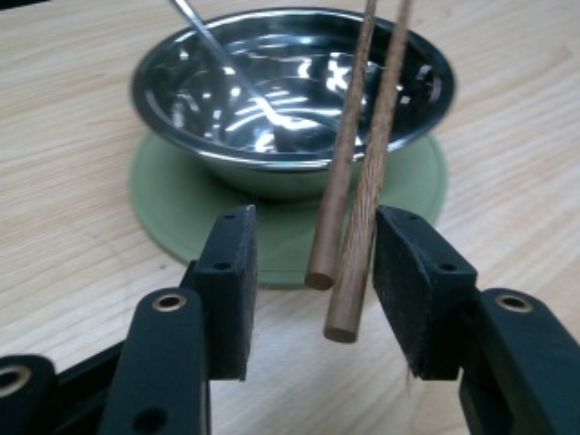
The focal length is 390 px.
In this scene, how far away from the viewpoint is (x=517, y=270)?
0.16 metres

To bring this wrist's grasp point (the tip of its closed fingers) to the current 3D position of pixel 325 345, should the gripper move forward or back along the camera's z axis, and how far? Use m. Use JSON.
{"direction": "forward", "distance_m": 0.026}

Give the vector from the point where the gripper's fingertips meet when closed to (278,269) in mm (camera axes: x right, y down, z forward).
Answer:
(-11, 13, 43)

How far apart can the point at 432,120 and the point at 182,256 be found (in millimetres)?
109

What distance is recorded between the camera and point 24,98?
9.77 inches

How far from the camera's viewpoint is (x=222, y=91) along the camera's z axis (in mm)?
200

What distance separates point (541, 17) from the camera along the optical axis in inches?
13.20

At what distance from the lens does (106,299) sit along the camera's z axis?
0.493ft

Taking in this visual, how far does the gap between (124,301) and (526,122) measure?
234mm

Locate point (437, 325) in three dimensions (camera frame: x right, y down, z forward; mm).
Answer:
(28, 20, 75)

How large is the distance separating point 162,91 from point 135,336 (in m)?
0.14

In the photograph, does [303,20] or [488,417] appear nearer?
[488,417]

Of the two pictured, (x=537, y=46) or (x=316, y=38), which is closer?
(x=316, y=38)

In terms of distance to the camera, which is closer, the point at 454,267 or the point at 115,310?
the point at 454,267

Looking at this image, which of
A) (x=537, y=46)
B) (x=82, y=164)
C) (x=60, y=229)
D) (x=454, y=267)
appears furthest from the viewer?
(x=537, y=46)

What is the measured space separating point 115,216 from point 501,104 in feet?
0.76

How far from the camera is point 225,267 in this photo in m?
0.07

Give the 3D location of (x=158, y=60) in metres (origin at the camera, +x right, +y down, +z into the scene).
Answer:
(-0.060, -0.071, 0.177)

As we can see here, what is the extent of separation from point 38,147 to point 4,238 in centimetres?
6.6

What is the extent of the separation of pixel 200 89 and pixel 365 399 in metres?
0.15

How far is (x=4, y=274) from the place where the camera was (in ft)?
0.52

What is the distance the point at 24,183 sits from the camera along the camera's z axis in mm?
194

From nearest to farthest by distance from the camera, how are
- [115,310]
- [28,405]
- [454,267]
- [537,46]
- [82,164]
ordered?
1. [28,405]
2. [454,267]
3. [115,310]
4. [82,164]
5. [537,46]

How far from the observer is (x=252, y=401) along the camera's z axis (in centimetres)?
12.7

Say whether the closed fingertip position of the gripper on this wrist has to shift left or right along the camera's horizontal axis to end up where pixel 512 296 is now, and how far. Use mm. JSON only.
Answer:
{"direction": "right", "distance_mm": 33}

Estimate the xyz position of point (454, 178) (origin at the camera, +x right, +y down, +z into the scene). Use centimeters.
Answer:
(8.2, -1.9, 19.9)

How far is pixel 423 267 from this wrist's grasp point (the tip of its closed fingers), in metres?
0.04
